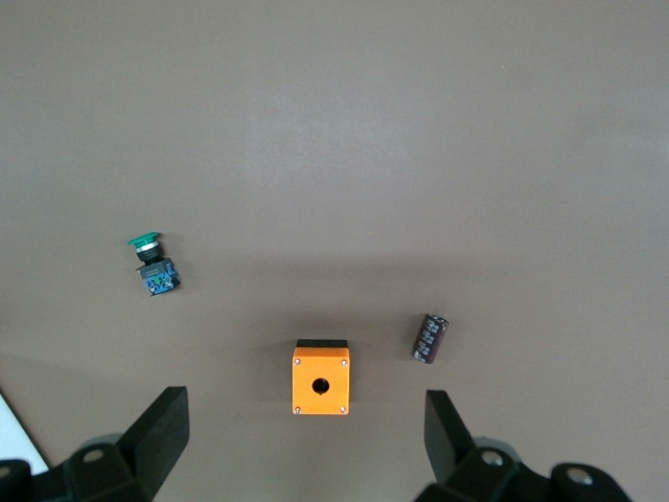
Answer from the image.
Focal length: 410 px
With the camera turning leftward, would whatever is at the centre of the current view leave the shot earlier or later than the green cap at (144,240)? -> earlier
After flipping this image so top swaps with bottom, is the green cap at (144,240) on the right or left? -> left
